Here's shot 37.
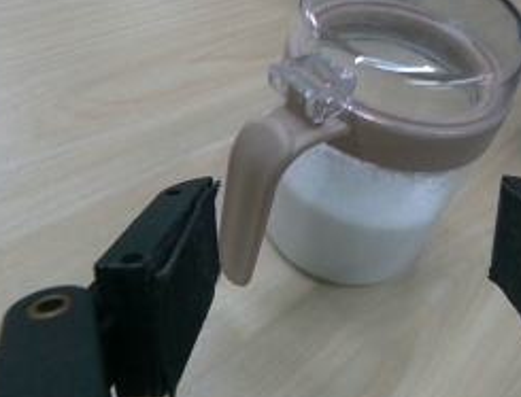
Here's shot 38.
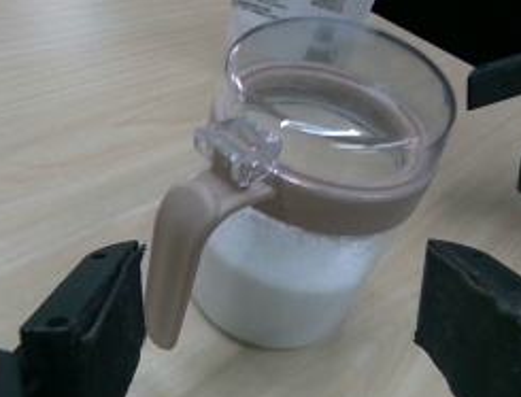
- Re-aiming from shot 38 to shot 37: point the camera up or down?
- down
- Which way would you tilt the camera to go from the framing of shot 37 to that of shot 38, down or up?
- up
